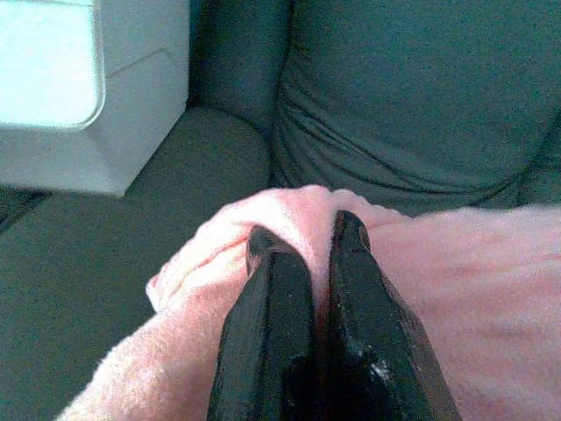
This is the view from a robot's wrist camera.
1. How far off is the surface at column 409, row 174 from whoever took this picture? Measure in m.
0.621 metres.
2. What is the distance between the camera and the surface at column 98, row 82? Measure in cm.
26.1 centimetres.
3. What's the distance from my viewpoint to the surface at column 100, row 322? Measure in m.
0.274 metres.
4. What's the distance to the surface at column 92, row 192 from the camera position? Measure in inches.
14.8 inches.
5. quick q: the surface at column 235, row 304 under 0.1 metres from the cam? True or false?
True.
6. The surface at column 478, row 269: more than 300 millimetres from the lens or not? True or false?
False.
